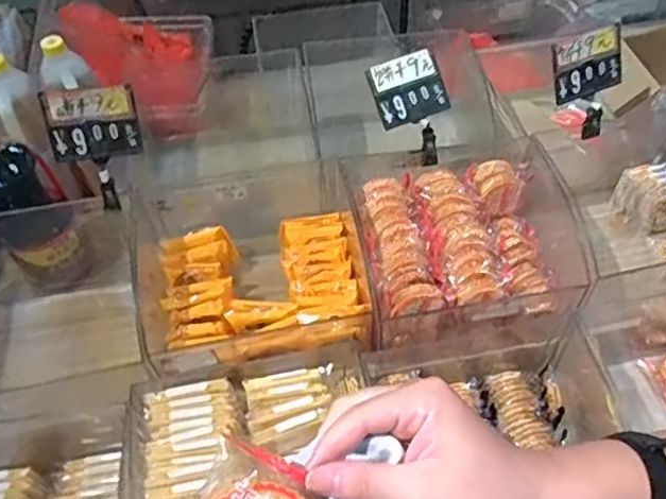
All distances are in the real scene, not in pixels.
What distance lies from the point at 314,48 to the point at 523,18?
0.490 metres

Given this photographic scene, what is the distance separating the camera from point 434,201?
90.8 centimetres

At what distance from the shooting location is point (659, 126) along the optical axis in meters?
1.046

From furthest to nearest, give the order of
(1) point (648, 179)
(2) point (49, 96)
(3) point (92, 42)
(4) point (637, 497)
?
(3) point (92, 42) → (1) point (648, 179) → (2) point (49, 96) → (4) point (637, 497)

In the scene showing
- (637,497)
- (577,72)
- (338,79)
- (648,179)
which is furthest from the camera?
(338,79)

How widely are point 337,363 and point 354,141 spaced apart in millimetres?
526

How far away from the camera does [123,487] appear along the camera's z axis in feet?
2.465

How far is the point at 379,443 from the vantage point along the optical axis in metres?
0.353

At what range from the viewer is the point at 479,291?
80.6 cm

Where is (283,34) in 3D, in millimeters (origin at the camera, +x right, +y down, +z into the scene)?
(-132, -575, 1657)

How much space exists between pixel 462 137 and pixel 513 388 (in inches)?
20.75

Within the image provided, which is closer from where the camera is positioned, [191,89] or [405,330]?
[405,330]

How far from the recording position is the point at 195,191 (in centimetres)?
103.6

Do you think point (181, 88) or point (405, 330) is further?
point (181, 88)

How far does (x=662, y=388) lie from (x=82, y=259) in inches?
38.36

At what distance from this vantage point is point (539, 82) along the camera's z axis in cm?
151.2

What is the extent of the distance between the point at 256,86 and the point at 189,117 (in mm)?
272

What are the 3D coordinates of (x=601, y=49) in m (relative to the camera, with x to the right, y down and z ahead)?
(0.393, -0.293, 0.881)

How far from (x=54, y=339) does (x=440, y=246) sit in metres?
0.609

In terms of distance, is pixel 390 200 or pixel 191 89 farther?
pixel 191 89

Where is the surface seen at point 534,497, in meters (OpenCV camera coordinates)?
(0.114, 0.140, 0.342)

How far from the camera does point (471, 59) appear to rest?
3.628 ft

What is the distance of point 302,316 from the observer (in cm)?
86.6
